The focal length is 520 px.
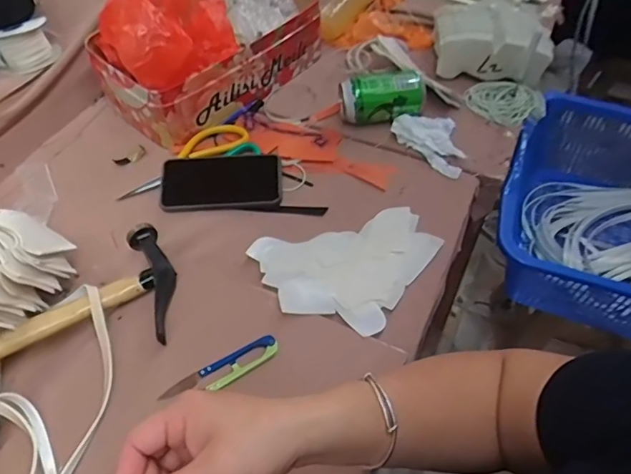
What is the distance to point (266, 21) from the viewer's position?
31.73 inches

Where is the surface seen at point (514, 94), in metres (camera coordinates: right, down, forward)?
(0.285, -0.203, 0.747)

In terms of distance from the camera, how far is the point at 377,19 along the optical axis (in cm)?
85.3

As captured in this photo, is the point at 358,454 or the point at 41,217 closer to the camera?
the point at 358,454

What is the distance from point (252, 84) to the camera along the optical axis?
0.754 meters

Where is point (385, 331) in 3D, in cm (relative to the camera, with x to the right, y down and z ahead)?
(7.3, 10.0, 54.7)

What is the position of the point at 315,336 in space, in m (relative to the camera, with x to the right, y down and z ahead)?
(0.000, 0.101, 0.529)

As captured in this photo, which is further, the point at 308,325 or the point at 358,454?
the point at 308,325

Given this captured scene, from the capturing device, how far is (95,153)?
2.380 feet

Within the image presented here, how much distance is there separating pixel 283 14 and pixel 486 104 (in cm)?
33.8

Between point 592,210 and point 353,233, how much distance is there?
1.743 feet

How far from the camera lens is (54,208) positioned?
26.39 inches

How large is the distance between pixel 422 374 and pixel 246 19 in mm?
643

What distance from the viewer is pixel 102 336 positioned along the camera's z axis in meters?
0.514

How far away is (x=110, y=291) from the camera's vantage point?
1.774ft

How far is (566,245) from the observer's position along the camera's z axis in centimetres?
85.6

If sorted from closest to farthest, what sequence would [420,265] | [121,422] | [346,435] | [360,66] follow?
[346,435] < [121,422] < [420,265] < [360,66]

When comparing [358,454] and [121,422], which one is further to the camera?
[121,422]

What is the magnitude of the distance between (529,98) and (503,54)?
0.072 meters

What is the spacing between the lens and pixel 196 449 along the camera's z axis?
0.320 metres

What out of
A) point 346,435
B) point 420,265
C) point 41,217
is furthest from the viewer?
point 41,217

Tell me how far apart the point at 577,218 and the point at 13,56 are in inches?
36.75

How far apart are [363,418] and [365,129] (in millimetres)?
463
